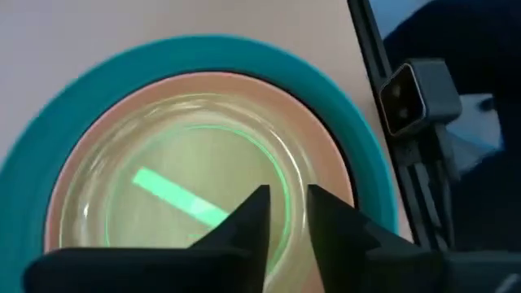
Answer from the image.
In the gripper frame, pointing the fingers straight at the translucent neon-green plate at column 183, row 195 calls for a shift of 6.7 cm to the left and 4.1 cm down.
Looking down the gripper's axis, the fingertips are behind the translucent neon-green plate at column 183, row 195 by 7.0 cm.
